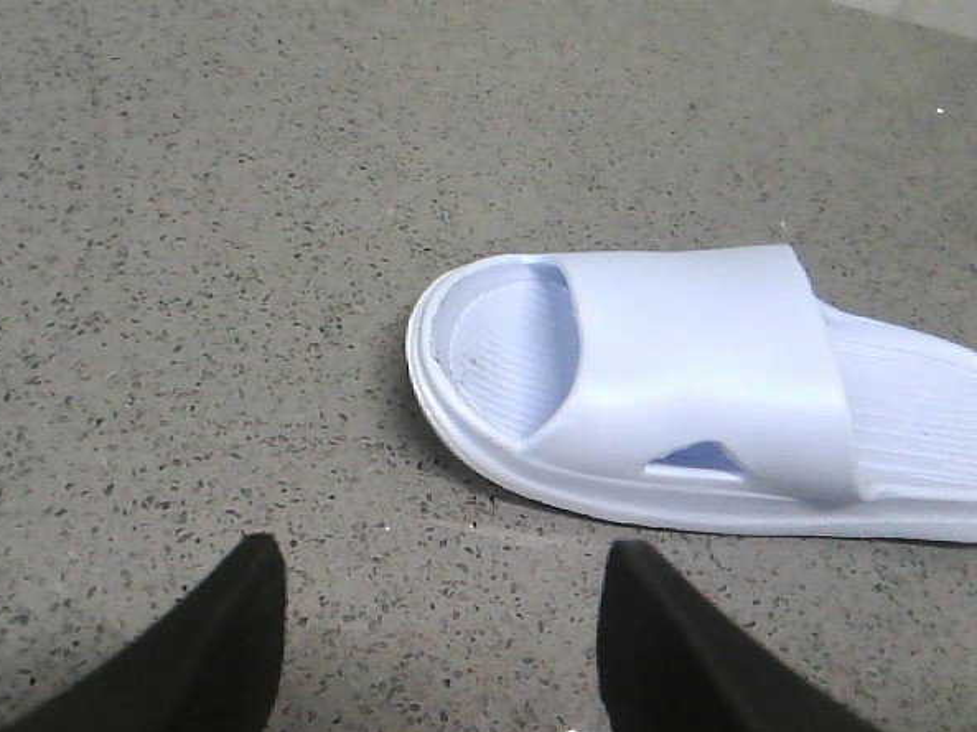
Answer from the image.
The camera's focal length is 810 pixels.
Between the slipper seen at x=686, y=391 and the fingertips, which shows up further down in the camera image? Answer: The fingertips are further down in the camera image.
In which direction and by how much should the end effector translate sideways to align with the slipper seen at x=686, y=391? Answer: Maybe 6.9 centimeters right.
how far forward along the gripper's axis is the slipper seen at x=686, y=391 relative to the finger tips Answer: Close to 11.5 centimeters.
